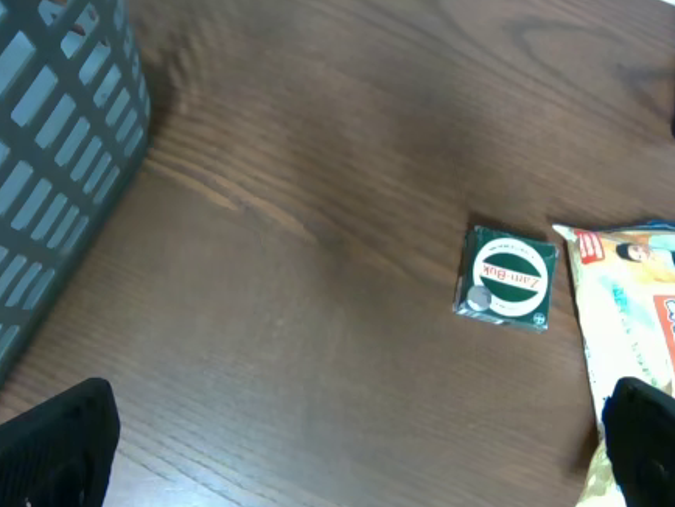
the green packet at (506, 269) L/R	right
